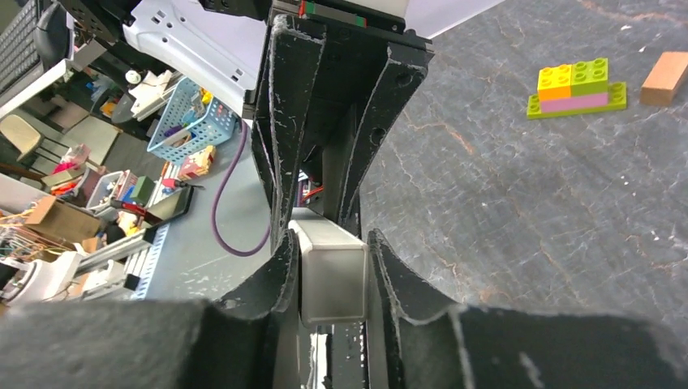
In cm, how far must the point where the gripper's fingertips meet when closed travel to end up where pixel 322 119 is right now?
8.4

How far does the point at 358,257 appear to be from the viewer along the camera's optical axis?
4.61 inches

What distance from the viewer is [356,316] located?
4.53 inches

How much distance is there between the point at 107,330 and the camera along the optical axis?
32 mm

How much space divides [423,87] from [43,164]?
5.14 m

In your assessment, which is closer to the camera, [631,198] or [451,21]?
[631,198]

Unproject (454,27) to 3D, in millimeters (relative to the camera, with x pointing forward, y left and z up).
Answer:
(610, -197, 295)

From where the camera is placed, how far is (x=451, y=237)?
403 mm

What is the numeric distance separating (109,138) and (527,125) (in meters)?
4.95

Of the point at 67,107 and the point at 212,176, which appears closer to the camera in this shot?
the point at 212,176

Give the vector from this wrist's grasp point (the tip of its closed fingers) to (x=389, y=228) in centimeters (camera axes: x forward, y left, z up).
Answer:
(30.6, -6.3, -2.6)

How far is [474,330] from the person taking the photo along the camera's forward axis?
0.04 m

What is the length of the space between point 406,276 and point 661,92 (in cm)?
41.2

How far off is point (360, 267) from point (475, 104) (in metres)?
0.44

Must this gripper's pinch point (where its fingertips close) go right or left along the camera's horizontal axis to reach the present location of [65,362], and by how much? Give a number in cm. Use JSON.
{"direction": "left", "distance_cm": 2.3}

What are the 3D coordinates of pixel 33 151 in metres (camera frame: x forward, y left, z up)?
(4.043, 3.590, 0.519)

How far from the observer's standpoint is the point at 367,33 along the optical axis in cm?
15.4

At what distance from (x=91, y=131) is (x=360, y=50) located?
5.56m

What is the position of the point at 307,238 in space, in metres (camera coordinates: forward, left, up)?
(0.126, 0.013, -0.015)

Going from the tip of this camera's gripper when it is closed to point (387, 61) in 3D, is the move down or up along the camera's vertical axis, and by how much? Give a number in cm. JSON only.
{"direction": "up", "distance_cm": 7.6}

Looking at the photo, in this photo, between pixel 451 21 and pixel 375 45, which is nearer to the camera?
pixel 375 45

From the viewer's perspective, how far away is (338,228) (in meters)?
0.15

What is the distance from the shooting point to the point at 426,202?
17.61 inches

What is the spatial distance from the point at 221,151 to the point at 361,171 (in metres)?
0.70

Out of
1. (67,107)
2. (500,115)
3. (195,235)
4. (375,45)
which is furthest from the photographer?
(67,107)

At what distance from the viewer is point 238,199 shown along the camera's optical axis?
674 millimetres

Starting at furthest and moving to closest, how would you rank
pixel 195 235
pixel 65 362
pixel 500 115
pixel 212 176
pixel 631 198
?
1. pixel 212 176
2. pixel 195 235
3. pixel 500 115
4. pixel 631 198
5. pixel 65 362
